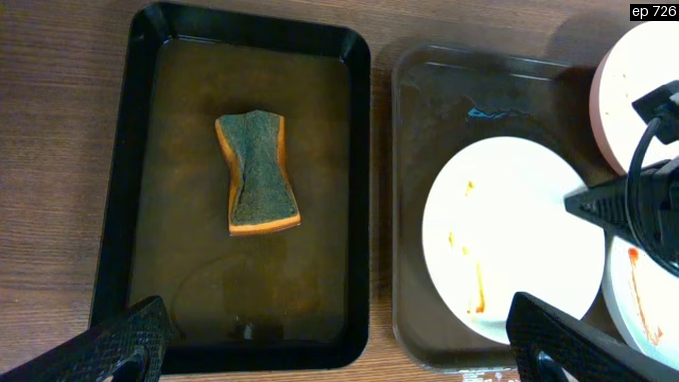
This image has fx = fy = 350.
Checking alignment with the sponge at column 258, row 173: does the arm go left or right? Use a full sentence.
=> In this image, the sponge at column 258, row 173 sits on the gripper's left.
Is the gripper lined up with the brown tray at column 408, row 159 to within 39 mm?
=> no
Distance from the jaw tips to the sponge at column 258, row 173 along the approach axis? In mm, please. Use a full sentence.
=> The sponge at column 258, row 173 lies ahead of the gripper tips, along the gripper axis, by 176 mm.
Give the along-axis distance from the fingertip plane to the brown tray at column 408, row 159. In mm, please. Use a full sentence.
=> Measured along the approach axis, the fingertips are short of the brown tray at column 408, row 159 by 235 mm.
